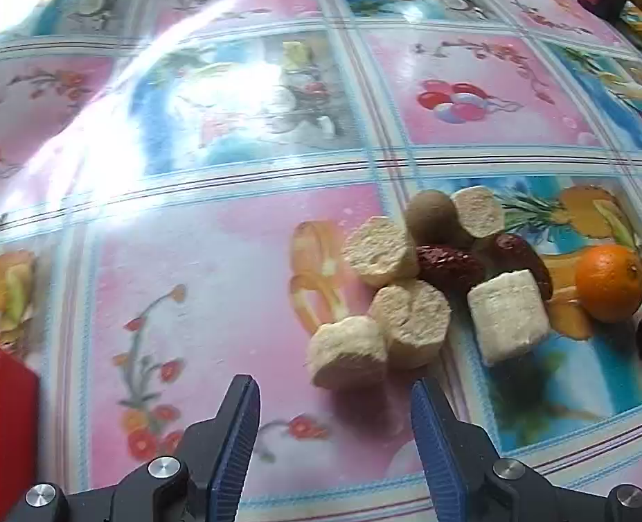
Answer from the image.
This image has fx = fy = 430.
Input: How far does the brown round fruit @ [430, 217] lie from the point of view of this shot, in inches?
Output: 6.3
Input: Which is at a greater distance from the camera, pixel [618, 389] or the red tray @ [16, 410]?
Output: pixel [618, 389]
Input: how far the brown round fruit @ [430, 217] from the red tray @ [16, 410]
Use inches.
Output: 6.8
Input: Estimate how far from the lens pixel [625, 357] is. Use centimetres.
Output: 14.8
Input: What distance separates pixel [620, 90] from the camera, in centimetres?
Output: 25.4
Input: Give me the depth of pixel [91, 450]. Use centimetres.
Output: 12.9
